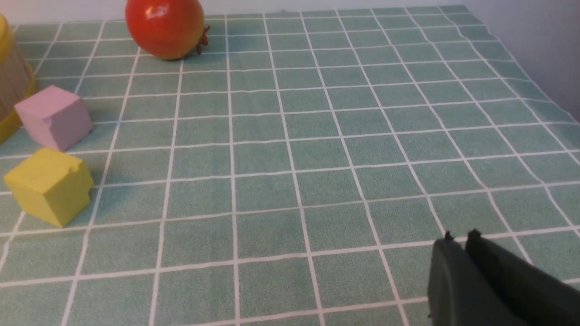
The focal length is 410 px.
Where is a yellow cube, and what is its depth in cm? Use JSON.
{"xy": [49, 182], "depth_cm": 26.4}
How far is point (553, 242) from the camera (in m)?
0.286
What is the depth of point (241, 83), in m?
0.418
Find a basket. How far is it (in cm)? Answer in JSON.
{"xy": [19, 88], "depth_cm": 35.4}
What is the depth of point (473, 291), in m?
0.085
